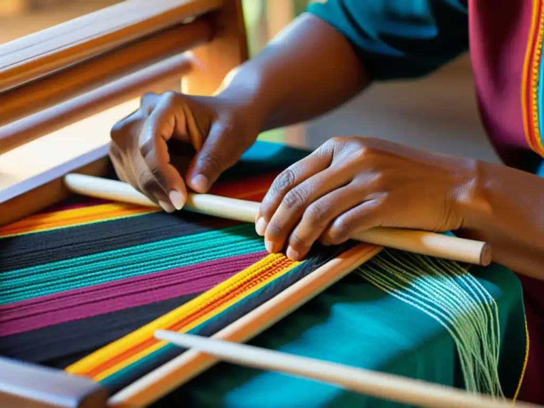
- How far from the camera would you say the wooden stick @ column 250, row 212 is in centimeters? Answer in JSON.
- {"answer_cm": 76}
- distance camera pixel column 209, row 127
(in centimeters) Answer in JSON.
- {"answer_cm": 86}
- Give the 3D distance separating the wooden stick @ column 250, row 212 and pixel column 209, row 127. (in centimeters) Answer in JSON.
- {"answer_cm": 12}
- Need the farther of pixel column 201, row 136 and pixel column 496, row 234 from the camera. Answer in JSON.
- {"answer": "pixel column 201, row 136"}
